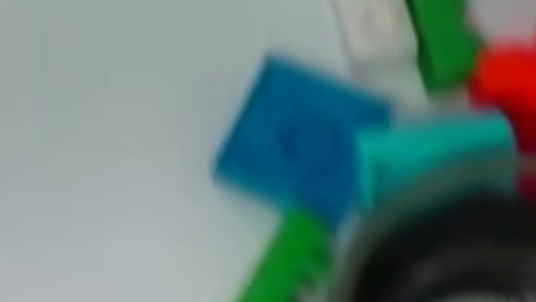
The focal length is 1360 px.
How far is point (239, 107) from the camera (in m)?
0.314
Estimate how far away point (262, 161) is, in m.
0.308
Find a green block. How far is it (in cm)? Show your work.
Position in the image: (296, 264)
Edges: (253, 273), (300, 299)
Size in pixels = √((300 - 253)² + (299 - 273)²) = 54 px
Actual size ≈ 1.2 cm
Distance = focal length · actual size / size in pixels = 1360 · 1.2 / 54 = 30.2 cm
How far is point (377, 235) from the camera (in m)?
0.270
